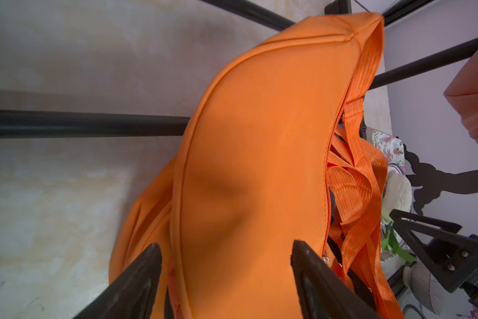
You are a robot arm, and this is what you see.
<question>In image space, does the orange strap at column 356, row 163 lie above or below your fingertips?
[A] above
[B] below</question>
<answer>A</answer>
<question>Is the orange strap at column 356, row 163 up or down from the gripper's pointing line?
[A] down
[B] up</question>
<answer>A</answer>
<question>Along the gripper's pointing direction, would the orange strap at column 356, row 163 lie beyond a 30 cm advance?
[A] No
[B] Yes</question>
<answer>A</answer>
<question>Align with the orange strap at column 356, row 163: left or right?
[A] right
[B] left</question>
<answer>A</answer>
